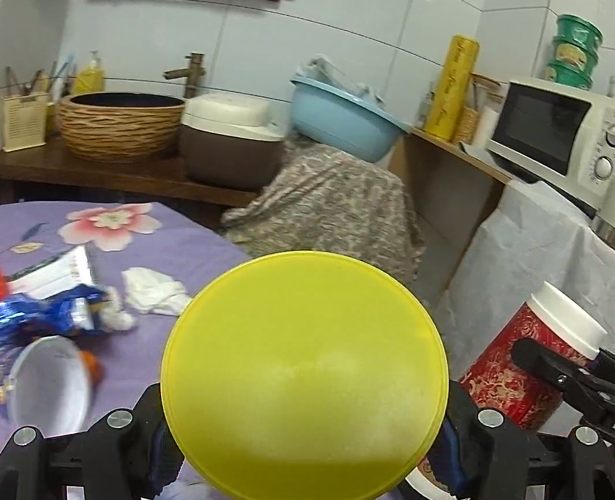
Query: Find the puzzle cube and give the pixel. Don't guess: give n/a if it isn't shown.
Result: n/a
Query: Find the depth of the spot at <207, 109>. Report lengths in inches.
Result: Roughly 26.2in
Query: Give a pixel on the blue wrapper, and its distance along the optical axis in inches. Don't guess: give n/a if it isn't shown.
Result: <29, 321>, 8.2in
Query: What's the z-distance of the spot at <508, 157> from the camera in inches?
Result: Roughly 31.4in
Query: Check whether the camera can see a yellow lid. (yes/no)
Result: Yes
